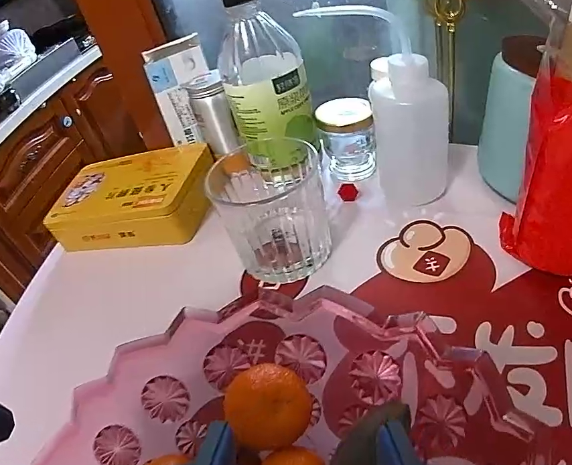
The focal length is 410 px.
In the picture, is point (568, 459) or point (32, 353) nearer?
point (568, 459)

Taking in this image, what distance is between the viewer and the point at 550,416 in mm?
196

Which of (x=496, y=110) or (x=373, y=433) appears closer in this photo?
(x=373, y=433)

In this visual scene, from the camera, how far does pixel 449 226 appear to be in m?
0.327

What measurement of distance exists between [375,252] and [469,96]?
8.76 inches

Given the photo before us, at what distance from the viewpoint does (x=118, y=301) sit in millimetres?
353

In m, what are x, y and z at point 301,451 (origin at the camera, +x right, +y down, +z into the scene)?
(0.007, 0.108, 0.183)

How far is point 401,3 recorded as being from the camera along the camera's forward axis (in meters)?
0.368

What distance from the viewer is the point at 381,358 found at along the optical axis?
0.200 meters

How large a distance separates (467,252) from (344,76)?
0.233 m

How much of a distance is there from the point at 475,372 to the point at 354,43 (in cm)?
35.4

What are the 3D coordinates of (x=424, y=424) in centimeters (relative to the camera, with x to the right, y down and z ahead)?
(7.0, 9.4, 17.9)

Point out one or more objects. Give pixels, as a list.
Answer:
- pink cut-glass fruit tray (143,354)

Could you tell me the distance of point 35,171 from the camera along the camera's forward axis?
1153 mm

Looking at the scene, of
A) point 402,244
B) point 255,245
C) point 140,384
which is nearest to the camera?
point 140,384

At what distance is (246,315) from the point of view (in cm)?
22.2

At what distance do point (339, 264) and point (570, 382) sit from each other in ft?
0.645

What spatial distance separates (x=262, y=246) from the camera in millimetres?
297
